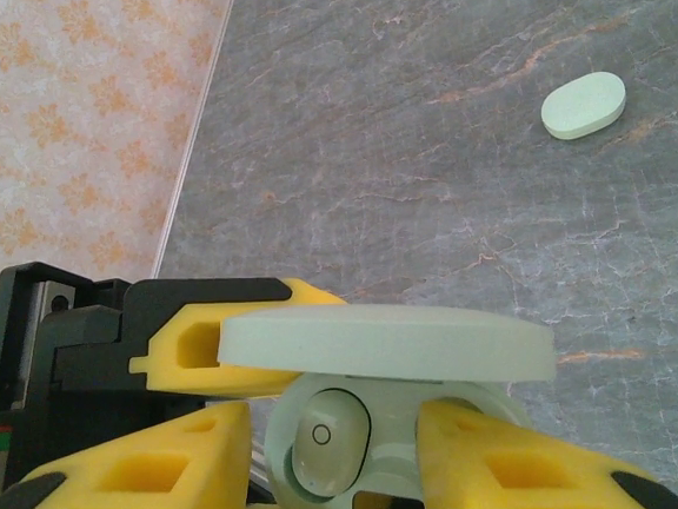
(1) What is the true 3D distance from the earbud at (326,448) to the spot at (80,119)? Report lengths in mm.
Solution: About 663 mm.
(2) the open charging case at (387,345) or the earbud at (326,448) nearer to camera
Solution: The open charging case.
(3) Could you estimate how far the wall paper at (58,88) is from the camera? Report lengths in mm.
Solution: About 585 mm.
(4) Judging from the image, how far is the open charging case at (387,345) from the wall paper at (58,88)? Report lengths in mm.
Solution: About 678 mm.
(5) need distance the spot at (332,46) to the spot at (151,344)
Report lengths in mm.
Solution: About 520 mm.
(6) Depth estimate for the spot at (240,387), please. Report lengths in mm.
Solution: About 105 mm.
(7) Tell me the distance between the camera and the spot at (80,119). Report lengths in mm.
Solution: About 614 mm.
